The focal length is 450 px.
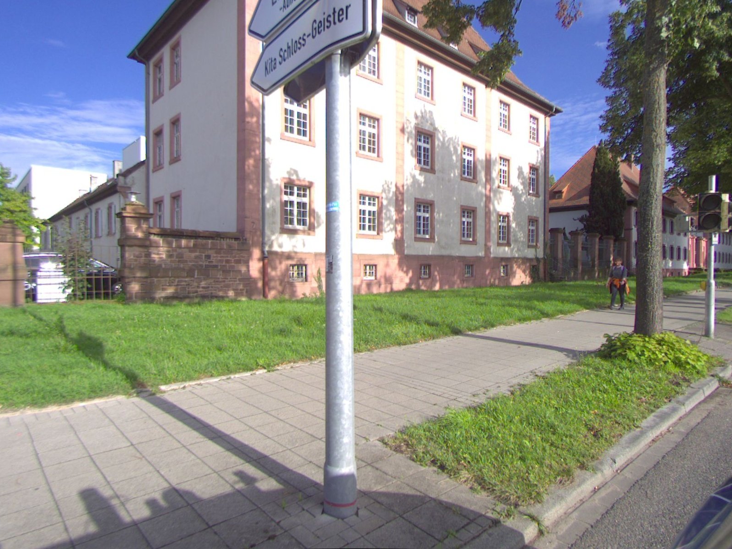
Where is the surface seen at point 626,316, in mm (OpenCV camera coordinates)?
(6886, 1059, 12110)

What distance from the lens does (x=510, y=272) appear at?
90.8 feet

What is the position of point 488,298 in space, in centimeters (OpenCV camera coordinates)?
(381, 71, 1410)

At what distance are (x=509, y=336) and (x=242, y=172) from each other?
1084cm

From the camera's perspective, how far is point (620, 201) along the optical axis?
40.5m

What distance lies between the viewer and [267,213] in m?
16.1

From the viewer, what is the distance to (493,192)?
26295 mm

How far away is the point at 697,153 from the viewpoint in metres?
22.6

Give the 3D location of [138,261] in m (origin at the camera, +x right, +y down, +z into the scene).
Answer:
(-6.55, -0.38, 13.00)

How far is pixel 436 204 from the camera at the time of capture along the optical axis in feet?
74.5

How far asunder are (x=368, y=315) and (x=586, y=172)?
4703cm

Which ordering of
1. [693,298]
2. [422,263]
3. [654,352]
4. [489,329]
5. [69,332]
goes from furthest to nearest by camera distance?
[422,263]
[693,298]
[489,329]
[69,332]
[654,352]

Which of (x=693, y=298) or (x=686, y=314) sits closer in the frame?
(x=686, y=314)

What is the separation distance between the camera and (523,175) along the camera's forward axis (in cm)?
2866

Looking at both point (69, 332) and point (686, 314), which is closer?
point (69, 332)

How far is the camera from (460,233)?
24.1 metres

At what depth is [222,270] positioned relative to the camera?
48.2 feet

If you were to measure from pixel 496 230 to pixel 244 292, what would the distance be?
652 inches

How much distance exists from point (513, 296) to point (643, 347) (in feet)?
29.9

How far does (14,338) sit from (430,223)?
59.6 ft

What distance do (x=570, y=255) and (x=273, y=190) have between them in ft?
103

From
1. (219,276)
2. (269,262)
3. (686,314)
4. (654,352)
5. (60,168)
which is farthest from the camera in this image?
(60,168)

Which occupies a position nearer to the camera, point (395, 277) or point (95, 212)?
point (395, 277)
